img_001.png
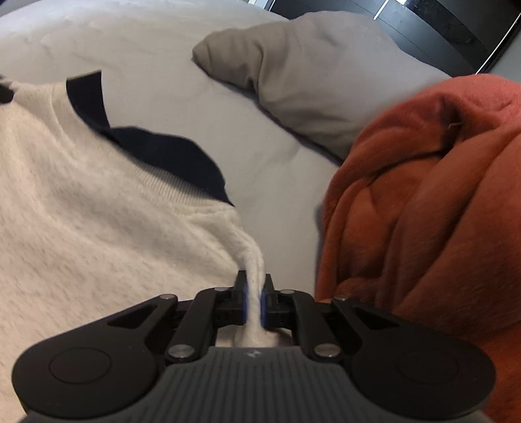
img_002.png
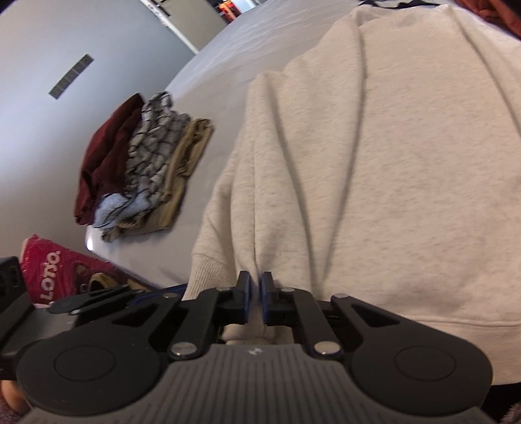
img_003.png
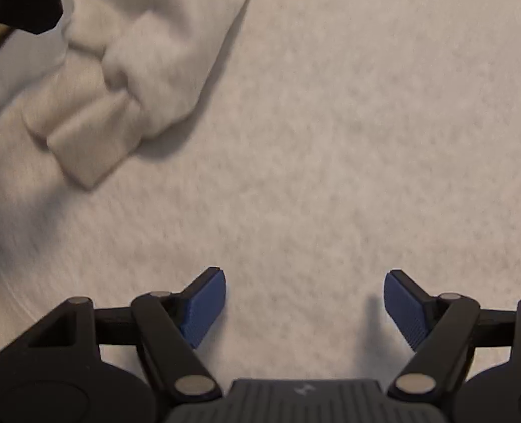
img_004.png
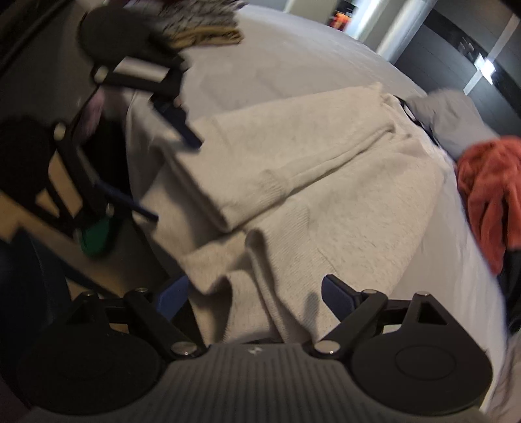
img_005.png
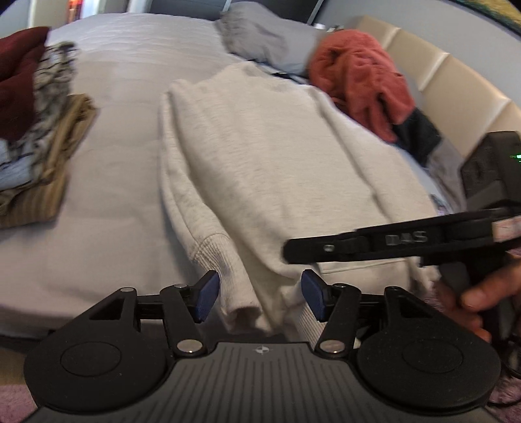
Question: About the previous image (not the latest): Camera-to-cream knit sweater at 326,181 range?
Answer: 0.219m.

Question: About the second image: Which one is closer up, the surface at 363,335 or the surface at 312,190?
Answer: The surface at 363,335.

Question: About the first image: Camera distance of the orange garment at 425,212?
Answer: 0.103m.

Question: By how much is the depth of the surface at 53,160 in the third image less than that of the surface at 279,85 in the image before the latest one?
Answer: 0.163m.

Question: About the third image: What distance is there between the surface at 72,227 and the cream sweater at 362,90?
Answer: 0.199m.

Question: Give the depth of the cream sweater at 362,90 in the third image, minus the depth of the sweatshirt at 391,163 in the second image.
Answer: 0.035m.

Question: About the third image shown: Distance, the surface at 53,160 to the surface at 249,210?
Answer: 0.131m.

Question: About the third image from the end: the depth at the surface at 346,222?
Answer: 0.206m.

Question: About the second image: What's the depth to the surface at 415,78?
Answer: 0.213m.

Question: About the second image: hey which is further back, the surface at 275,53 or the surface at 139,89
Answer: The surface at 139,89.

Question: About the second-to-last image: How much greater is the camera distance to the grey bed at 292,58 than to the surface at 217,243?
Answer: 0.322m.

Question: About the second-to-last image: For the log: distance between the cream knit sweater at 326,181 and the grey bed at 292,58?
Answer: 0.448m.

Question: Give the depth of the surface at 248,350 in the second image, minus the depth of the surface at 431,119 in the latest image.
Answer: -0.946m.

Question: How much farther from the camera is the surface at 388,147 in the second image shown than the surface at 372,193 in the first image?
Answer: 0.033m.

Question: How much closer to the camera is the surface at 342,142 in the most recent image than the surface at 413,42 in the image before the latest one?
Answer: 1.076m.

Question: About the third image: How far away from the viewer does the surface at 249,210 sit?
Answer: 0.207m.

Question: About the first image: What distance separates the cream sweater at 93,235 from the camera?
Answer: 0.119m.

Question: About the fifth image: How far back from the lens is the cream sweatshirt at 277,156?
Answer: 0.354m.

